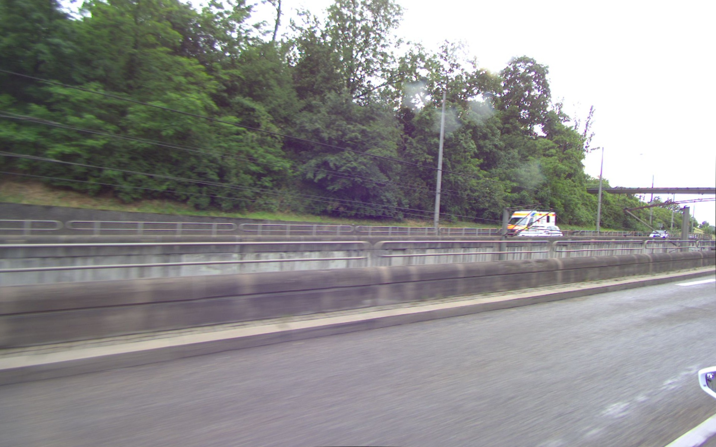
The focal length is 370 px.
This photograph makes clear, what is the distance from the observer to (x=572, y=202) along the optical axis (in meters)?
48.8

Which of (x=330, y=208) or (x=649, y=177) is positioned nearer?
(x=330, y=208)

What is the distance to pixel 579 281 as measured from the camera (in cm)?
892

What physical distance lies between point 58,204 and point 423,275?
18.9m

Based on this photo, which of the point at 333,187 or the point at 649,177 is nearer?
the point at 333,187

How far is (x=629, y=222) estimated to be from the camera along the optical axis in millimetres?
61277

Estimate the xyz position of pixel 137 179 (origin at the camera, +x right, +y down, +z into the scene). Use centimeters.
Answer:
(-1250, -251, 2055)

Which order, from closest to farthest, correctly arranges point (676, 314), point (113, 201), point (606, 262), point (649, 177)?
point (676, 314) < point (606, 262) < point (113, 201) < point (649, 177)

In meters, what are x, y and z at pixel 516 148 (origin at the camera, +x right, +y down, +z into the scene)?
(20.13, -9.66, 47.45)

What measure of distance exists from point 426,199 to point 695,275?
20768 mm

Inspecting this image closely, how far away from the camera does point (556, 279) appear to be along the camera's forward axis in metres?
8.85

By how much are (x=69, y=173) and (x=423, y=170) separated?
24.4m

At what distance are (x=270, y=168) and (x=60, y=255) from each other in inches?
647

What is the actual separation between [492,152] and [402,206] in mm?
15648

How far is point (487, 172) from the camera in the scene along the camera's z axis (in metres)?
39.0

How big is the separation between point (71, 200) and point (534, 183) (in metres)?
43.6

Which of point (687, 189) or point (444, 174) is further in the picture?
point (687, 189)

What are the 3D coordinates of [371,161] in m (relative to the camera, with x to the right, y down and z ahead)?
(0.79, -4.73, 27.96)

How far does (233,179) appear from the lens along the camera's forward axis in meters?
22.1

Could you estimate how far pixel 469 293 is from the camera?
23.2 ft

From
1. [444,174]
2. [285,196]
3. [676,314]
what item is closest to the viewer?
[676,314]

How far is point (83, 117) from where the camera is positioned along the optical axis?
1797 centimetres

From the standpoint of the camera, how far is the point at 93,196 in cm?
1928
